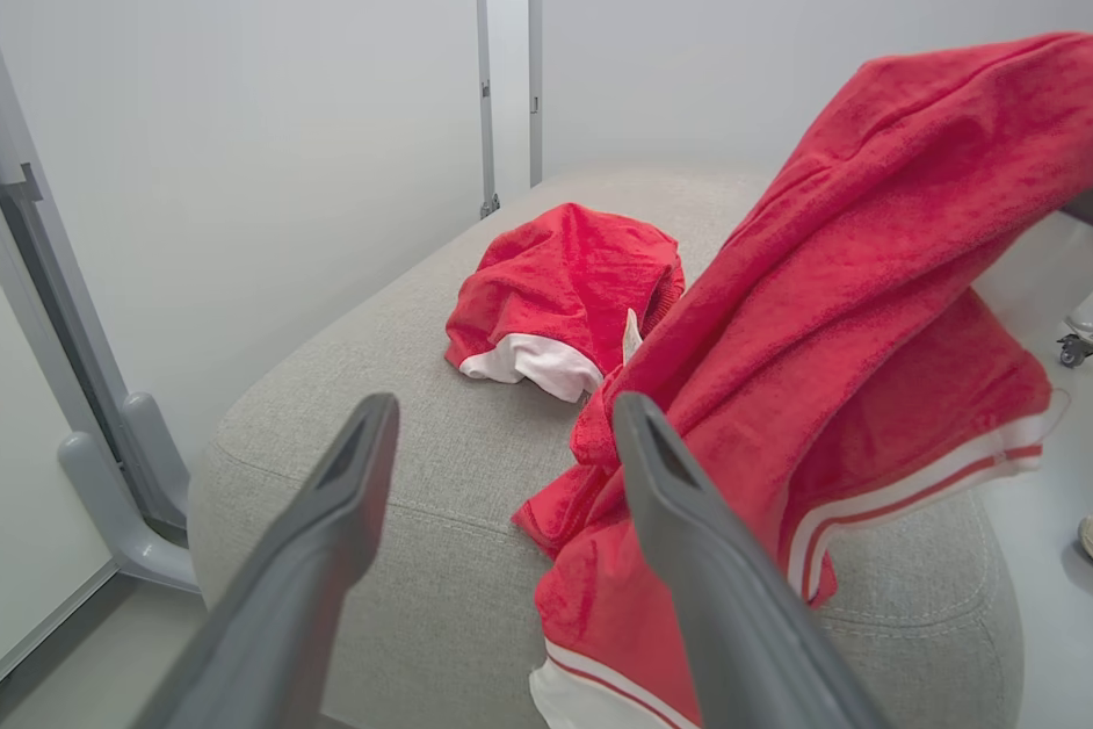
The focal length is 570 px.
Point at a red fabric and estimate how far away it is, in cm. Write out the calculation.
Pixel: (830, 366)
Edges: (724, 247), (996, 467)
Size in the image = √((996 - 724)² + (467 - 247)²) = 350 px
Physical size ≈ 11.3 cm
Distance = focal length · physical size / size in the image = 570 · 11.3 / 350 = 18.4 cm
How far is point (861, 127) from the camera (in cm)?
16.7
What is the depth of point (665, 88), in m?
1.25
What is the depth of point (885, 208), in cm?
16.4
